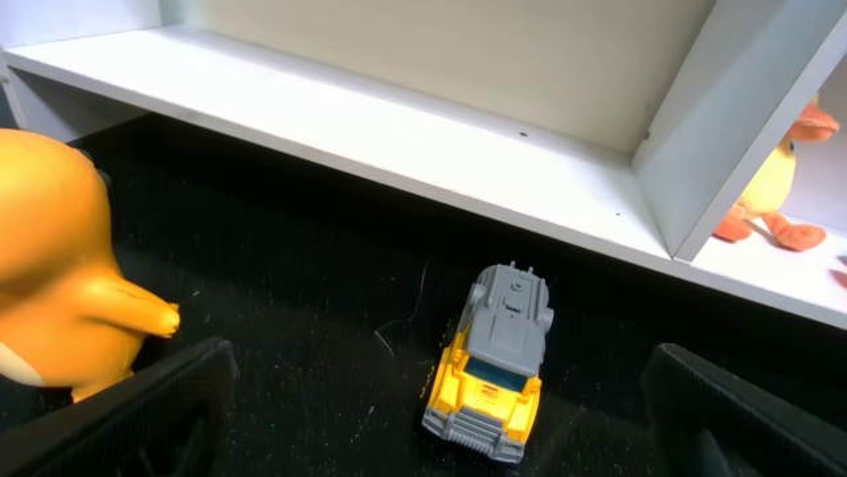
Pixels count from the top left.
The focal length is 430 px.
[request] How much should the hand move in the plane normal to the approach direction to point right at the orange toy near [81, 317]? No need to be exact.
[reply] The in-plane displacement from the gripper axis to the orange toy near [81, 317] amounts to 15cm to the left and 4cm down.
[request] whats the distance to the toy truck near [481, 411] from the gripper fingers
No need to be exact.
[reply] From the fingertips, the distance to the toy truck comes to 14cm.
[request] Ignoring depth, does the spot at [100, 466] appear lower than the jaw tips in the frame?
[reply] Yes.
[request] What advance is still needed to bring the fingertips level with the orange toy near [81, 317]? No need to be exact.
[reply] The approach depth from the fingertips to the orange toy near [81, 317] is about 7cm.
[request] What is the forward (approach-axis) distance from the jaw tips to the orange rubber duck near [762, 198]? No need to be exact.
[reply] The approach depth from the fingertips to the orange rubber duck near [762, 198] is about 25cm.
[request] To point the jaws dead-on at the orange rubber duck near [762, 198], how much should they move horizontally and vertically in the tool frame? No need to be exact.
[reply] To line the gripper up with the orange rubber duck near [762, 198] in its own frame, it should move 25cm to the right and 4cm down.
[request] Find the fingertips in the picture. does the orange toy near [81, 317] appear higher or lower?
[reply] The orange toy near [81, 317] is higher in the picture.
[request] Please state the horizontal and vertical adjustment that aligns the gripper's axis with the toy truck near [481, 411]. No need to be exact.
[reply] The alignment correction needed for the toy truck near [481, 411] in the gripper's own frame is 3cm to the right and 11cm down.
